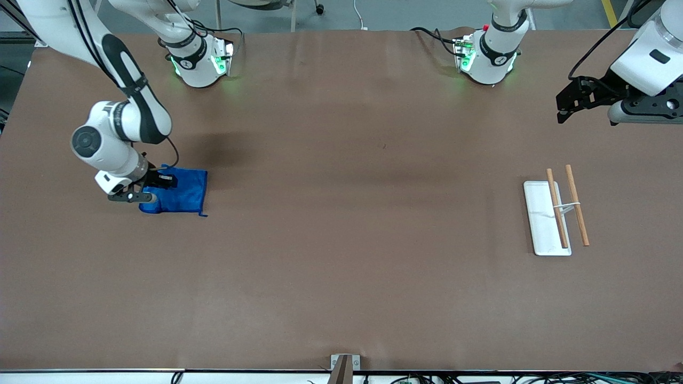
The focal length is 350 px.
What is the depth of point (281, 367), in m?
0.970
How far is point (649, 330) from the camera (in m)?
0.978
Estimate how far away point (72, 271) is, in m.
1.075
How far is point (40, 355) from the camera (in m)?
0.987
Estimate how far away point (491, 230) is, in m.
1.090
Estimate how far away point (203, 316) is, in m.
1.020
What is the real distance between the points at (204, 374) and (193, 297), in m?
0.214
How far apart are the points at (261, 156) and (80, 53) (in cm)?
58.5
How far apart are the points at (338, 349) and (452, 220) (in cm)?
52.1
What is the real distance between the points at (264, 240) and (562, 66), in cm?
126.2
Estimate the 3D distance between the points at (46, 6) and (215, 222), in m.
0.668
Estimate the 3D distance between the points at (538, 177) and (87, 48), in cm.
126.7
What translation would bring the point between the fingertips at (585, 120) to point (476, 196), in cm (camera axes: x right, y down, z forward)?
-0.6, 14.5, 49.3
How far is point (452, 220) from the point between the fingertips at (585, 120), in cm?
53.1
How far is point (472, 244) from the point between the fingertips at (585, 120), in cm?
53.4
